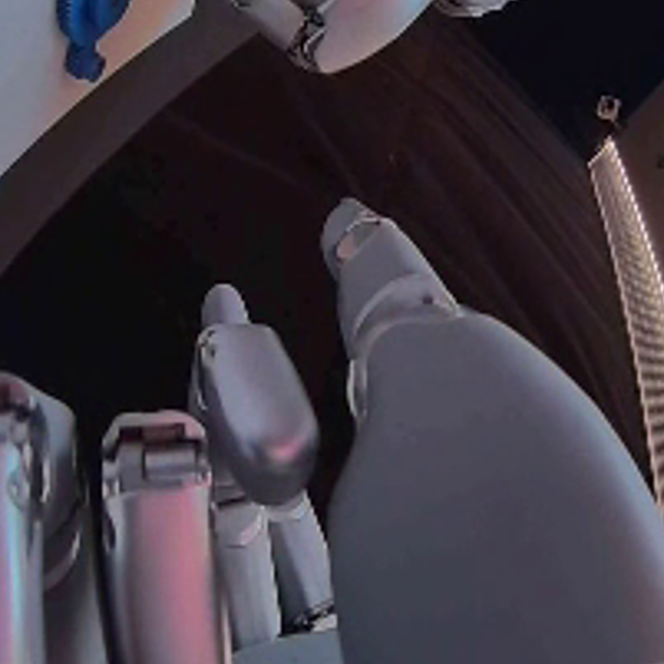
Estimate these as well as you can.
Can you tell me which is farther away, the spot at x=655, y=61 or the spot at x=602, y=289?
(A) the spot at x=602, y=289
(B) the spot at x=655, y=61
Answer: (B) the spot at x=655, y=61
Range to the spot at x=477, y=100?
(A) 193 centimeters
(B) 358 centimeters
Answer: (A) 193 centimeters
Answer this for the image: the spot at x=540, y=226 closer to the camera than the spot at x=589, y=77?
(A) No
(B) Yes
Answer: (B) Yes
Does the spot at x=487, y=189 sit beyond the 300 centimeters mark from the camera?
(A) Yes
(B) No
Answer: (B) No
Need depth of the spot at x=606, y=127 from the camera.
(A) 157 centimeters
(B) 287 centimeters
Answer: (B) 287 centimeters
